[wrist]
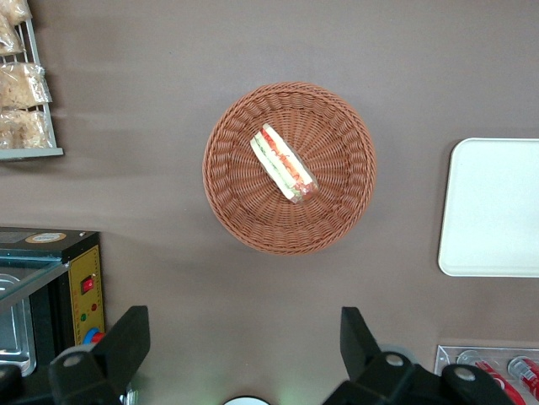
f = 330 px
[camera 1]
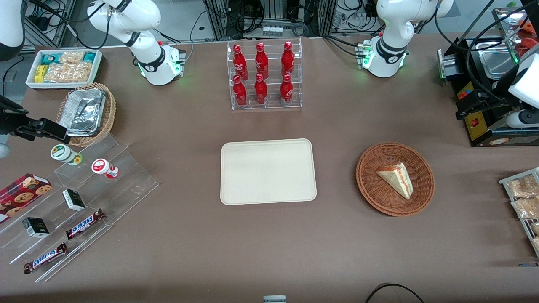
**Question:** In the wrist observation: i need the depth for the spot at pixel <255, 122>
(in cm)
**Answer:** 57.9

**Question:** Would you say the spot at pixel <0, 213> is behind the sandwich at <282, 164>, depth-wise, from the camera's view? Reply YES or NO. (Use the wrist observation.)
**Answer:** YES

